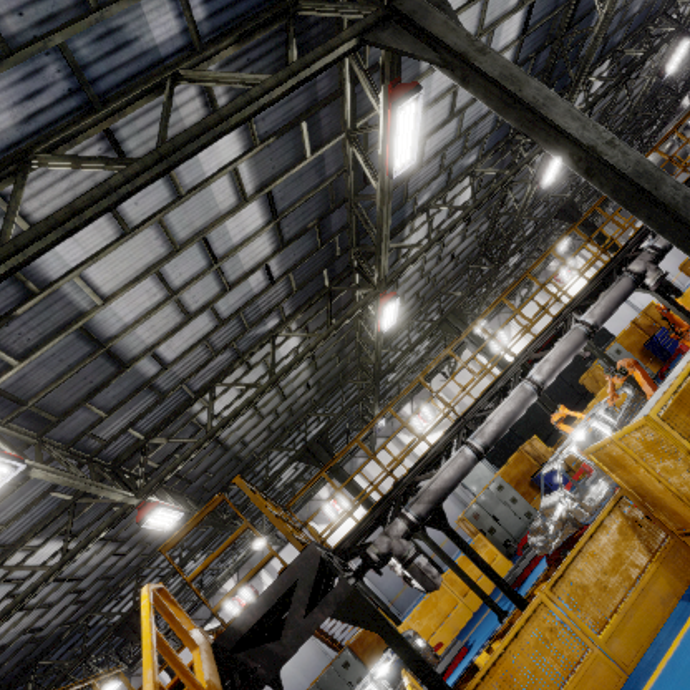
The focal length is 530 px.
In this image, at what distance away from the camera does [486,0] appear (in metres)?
10.3

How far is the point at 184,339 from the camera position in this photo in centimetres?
1124

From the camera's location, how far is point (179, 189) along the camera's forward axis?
820cm

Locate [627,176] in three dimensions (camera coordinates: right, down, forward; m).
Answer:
(3.22, -1.91, 5.71)

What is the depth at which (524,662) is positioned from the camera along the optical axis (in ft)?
22.1

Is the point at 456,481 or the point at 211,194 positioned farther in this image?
the point at 456,481

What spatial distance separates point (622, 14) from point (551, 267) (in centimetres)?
2573

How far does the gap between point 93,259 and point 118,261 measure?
0.49 meters

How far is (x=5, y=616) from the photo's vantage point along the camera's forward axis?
11.5 m

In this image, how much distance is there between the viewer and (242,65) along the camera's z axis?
7.51m

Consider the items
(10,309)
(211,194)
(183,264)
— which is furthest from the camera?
(183,264)

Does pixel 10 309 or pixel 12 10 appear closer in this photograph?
pixel 12 10

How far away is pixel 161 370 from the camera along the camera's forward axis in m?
11.4

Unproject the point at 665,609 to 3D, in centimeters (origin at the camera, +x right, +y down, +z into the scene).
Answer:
(447, 368, 684)

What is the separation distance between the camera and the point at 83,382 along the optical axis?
992cm

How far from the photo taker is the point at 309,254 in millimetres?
12352

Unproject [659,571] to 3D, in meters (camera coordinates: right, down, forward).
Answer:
(4.49, 3.23, 7.03)

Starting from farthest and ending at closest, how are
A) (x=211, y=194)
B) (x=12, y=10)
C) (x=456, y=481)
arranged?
1. (x=456, y=481)
2. (x=211, y=194)
3. (x=12, y=10)

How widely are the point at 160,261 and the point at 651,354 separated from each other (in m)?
21.0

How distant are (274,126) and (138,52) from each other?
2.65m

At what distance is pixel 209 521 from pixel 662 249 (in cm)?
1528

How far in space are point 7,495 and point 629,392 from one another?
44.9 feet
